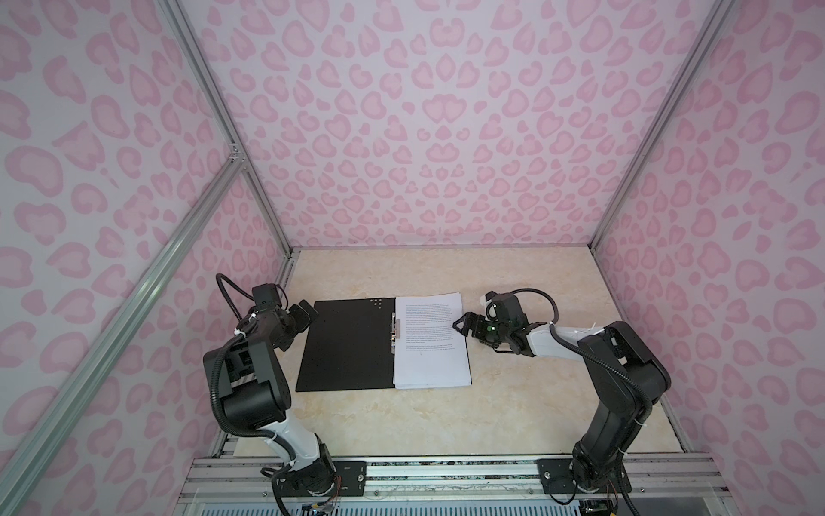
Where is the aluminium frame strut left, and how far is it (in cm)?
(120, 326), 56.3 cm
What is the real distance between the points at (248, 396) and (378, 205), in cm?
78.2
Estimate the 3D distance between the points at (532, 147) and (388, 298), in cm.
65.2
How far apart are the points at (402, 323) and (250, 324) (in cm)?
48.1
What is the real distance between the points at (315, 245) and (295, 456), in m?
0.828
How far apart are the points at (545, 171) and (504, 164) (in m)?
0.138
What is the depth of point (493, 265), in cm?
118.9
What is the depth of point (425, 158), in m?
0.997
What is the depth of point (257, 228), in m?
1.084
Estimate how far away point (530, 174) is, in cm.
103.7
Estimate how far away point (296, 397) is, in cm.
87.0
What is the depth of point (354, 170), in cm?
102.9
